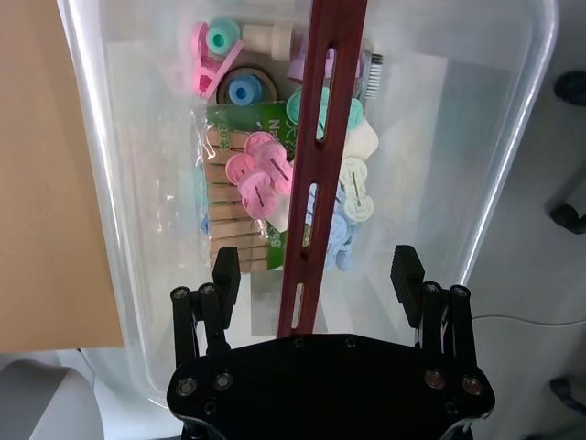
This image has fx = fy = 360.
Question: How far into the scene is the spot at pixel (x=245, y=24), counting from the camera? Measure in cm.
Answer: It's 26.6cm away.

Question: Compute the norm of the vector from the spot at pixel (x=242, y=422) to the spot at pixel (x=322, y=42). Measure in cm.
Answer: About 12.2cm apart.

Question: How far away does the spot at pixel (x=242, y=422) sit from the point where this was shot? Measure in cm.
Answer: It's 9.8cm away.

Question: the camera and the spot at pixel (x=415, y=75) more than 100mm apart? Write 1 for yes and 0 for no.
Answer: 1

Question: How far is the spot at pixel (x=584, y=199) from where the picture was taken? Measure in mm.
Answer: 1040mm or so.

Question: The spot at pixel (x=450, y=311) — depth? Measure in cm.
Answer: Maybe 14.5cm.

